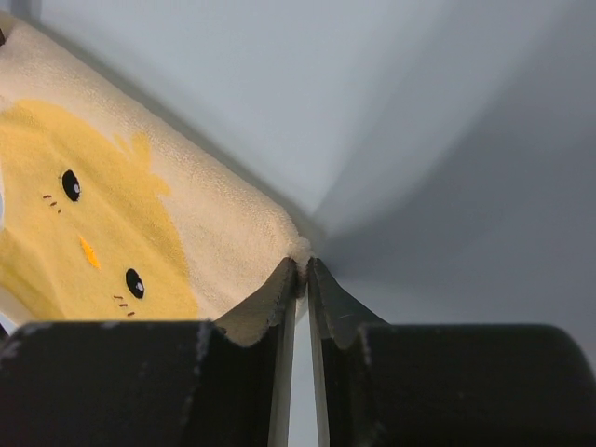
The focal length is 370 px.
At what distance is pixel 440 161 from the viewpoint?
127 millimetres

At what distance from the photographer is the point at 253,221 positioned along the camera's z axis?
16.7 cm

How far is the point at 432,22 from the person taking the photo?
117 mm

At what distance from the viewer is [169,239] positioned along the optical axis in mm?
202

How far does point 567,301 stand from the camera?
117mm

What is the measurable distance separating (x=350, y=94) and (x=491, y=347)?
11.9 cm

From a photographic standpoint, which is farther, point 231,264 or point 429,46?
point 231,264

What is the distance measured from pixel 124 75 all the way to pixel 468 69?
6.97 inches

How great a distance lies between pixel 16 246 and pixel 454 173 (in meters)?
0.350

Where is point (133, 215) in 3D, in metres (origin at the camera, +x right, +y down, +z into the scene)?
(-0.099, -0.003, 0.210)

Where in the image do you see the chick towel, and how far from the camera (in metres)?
(141,233), 0.212 metres

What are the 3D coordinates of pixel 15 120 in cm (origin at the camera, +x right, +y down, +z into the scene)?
(-19.1, -6.7, 23.3)

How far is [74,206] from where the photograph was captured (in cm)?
23.9

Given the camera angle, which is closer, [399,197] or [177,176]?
[399,197]

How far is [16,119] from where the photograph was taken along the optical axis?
232mm

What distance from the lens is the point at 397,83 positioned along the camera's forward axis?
0.418 ft

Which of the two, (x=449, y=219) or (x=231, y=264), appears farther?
(x=231, y=264)

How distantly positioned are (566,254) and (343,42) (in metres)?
0.109
